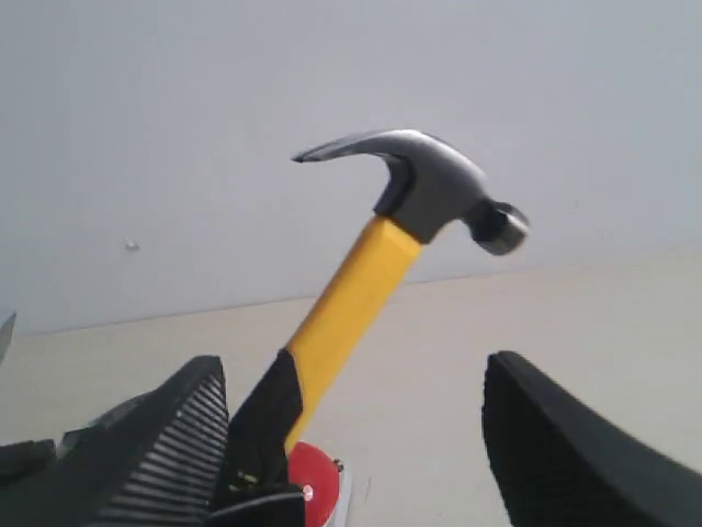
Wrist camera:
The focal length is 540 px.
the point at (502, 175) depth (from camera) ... 62 centimeters
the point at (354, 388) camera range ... 60 centimeters
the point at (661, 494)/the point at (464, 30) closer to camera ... the point at (661, 494)
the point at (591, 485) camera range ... 7 centimeters
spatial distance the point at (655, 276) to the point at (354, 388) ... 37 centimeters
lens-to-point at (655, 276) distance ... 62 centimeters
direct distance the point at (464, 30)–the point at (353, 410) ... 40 centimeters
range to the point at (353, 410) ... 58 centimeters
